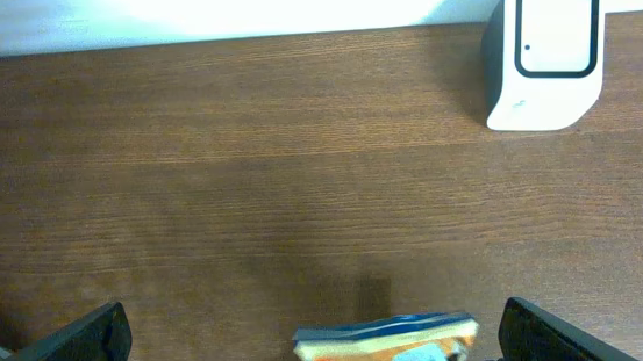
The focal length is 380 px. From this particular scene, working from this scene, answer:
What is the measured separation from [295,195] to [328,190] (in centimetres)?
3.3

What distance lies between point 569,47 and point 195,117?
0.369m

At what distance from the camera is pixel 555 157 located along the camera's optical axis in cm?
38.9

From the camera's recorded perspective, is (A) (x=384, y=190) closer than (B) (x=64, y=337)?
No

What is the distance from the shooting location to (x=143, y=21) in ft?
1.324

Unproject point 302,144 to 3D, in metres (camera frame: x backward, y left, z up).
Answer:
(-0.396, 0.020, 0.037)

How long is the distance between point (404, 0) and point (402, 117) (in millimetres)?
123

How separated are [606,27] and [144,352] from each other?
1.965 ft

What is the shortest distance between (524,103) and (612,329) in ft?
0.720

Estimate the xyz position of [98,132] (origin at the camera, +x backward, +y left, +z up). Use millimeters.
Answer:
(-403, 241, 51)

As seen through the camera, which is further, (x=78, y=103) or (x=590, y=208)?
(x=78, y=103)

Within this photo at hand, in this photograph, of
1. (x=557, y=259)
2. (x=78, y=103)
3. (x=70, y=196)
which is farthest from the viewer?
(x=78, y=103)

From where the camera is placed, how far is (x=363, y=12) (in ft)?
1.354

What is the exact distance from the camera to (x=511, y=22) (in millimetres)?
344

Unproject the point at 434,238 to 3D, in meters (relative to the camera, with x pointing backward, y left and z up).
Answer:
(-0.365, -0.109, -0.056)

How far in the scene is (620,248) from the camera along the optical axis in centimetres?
36.0

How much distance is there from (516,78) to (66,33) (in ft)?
1.532

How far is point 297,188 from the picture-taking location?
15.02 inches

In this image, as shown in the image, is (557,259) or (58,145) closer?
(557,259)

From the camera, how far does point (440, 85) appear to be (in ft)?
1.364

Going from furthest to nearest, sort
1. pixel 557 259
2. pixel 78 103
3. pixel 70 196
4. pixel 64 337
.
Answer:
1. pixel 78 103
2. pixel 70 196
3. pixel 557 259
4. pixel 64 337

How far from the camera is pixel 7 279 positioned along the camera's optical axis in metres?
0.357

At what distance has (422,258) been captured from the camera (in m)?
0.359
